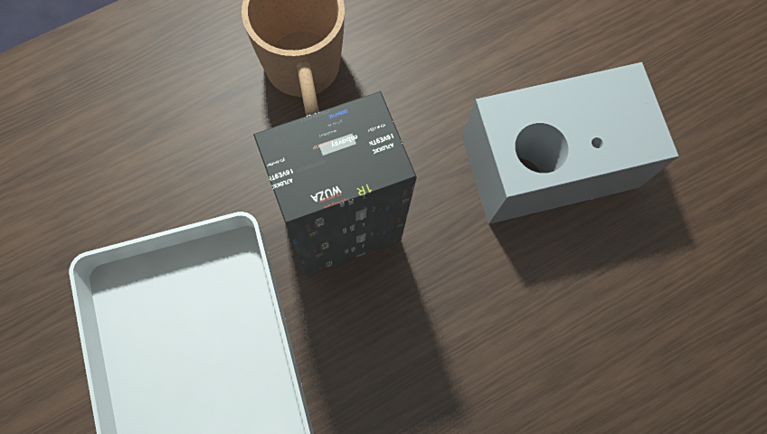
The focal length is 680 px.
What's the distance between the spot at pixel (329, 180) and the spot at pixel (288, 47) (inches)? 9 in
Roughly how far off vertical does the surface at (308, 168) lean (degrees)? 90 degrees
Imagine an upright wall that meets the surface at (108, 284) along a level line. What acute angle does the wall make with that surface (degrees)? 90 degrees
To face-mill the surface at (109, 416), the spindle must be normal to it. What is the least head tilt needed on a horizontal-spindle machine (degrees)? 1 degree
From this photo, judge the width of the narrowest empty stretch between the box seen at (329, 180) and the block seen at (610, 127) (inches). 3 in
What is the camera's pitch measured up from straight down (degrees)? 16 degrees
